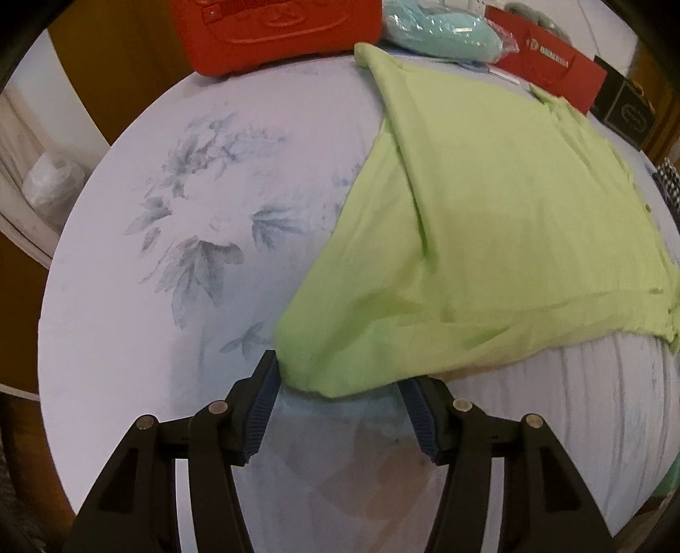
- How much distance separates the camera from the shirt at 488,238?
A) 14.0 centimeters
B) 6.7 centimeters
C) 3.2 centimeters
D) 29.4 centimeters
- A)
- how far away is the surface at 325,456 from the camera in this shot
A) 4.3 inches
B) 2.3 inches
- A)
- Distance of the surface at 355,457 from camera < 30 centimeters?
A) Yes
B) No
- A)
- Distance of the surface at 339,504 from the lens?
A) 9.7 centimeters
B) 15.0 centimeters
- A)
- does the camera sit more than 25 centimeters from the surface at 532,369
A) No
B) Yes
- A)
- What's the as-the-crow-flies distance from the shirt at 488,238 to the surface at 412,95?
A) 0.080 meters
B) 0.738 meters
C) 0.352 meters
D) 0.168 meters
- D)
